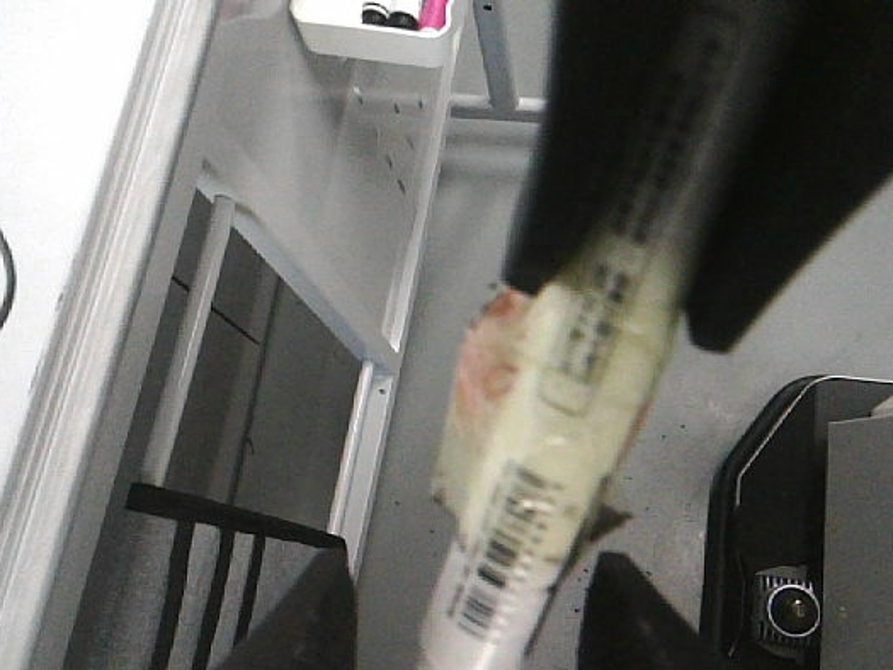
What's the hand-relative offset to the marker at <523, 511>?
Right: 0.6 cm / up: 2.5 cm / back: 1.5 cm
